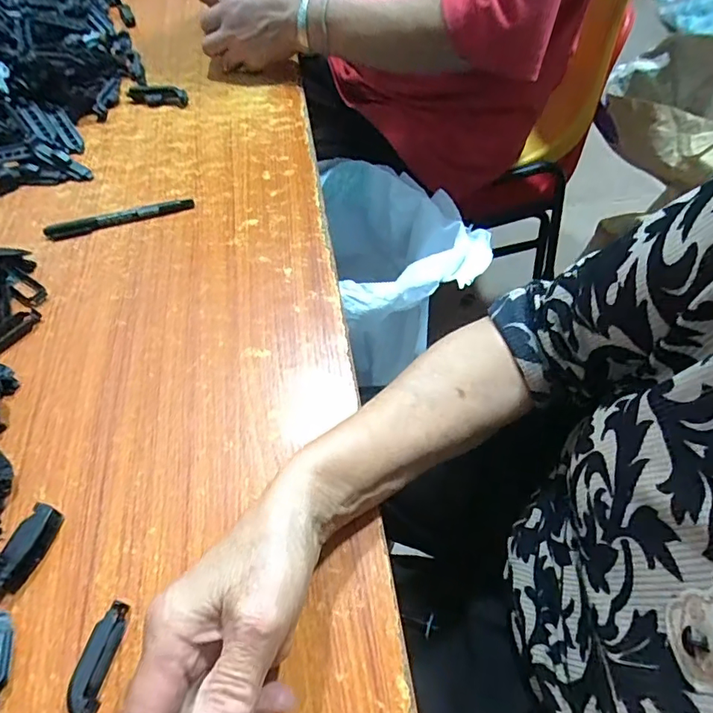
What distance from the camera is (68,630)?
0.960ft

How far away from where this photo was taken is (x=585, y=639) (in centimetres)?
28.0

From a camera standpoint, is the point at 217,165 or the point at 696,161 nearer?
the point at 217,165

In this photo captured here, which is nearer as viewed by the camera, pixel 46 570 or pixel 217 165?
pixel 46 570

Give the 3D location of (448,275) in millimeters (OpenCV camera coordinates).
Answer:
(118, -104, 656)

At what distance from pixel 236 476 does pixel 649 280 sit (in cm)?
27.2

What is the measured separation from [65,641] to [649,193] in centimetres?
177.4

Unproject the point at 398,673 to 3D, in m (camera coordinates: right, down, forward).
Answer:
(0.023, 0.172, 0.276)

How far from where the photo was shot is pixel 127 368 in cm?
39.9

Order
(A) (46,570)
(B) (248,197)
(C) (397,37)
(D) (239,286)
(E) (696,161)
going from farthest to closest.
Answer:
1. (E) (696,161)
2. (C) (397,37)
3. (B) (248,197)
4. (D) (239,286)
5. (A) (46,570)

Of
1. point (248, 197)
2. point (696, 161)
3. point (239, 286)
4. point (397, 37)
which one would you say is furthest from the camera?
point (696, 161)

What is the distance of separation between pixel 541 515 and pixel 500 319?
0.140 meters

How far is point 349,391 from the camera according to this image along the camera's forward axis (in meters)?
0.380

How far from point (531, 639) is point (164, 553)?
23.3cm

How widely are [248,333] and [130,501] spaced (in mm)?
151

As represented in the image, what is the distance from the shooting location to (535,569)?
0.336m

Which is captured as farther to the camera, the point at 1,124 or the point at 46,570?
the point at 1,124

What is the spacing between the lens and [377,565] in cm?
30.9

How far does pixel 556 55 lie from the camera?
746 mm

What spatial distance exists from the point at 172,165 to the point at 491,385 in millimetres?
425

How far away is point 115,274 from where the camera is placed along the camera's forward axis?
0.457m

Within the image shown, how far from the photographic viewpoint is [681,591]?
0.222m

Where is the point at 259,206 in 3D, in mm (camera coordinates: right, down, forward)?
(-96, -149, 507)
